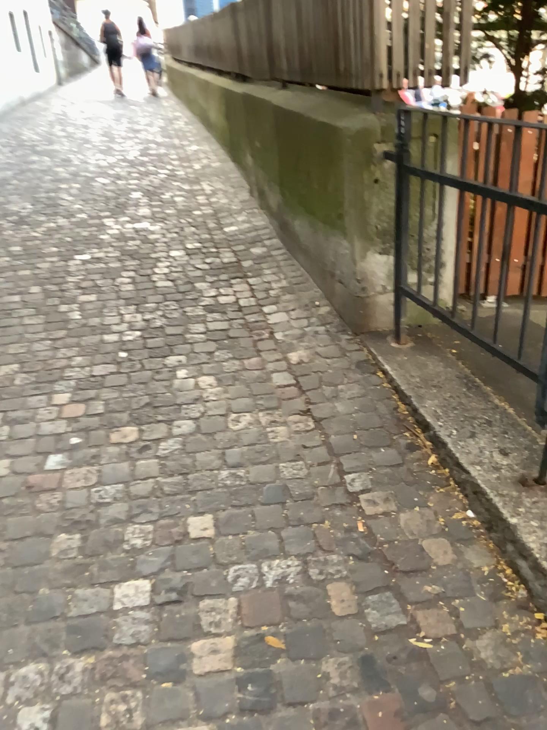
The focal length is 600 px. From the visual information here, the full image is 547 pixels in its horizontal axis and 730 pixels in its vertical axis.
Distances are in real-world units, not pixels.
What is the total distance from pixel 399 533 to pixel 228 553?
0.50 meters

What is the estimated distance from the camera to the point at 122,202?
498 centimetres

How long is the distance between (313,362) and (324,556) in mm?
1095

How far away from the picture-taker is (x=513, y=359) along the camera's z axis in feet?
6.62

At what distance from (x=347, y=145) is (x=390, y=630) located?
73.3 inches

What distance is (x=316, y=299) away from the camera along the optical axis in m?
3.20

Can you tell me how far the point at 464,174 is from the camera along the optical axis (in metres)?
2.48

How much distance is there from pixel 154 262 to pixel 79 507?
2.20 metres

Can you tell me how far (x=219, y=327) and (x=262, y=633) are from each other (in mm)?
1730

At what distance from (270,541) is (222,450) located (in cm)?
47

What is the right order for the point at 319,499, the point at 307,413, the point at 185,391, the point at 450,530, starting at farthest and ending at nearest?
the point at 185,391, the point at 307,413, the point at 319,499, the point at 450,530

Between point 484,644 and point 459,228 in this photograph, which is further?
point 459,228

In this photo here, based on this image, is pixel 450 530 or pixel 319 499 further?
pixel 319 499

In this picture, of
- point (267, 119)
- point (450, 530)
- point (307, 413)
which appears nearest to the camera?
point (450, 530)

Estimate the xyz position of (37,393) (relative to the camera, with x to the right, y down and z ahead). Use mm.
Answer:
(-971, 125, 2463)

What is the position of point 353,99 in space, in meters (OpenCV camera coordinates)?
(0.36, -1.20, 2.76)

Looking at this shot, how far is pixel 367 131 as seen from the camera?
244cm

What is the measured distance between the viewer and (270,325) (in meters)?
2.98

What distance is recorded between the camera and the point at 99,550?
173cm

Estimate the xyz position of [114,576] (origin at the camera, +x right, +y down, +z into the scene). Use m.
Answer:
(-0.44, 0.58, 1.65)

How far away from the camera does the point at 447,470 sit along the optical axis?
197 cm

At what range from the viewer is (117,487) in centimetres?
196

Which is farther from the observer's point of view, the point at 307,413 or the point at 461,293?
the point at 461,293
